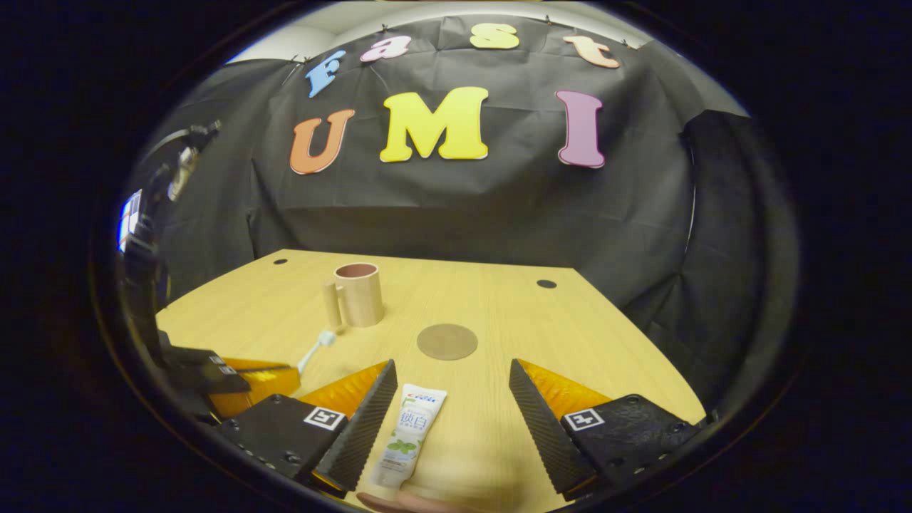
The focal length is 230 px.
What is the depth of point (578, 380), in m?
0.24
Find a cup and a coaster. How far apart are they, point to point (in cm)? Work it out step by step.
Cup: pixel (353, 289), depth ≈ 33.4 cm
Coaster: pixel (447, 340), depth ≈ 34.1 cm
Offset across the image ≈ 17.7 cm
Depth offset = 34.1 − 33.4 = 0.7 cm
Distance = √(offset across the image² + depth offset²) = √(17.7² + 0.7²) = 17.7 cm
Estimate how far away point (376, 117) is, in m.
0.65
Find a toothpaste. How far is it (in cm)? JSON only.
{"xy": [422, 400], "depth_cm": 21.4}
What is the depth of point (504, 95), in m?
0.54
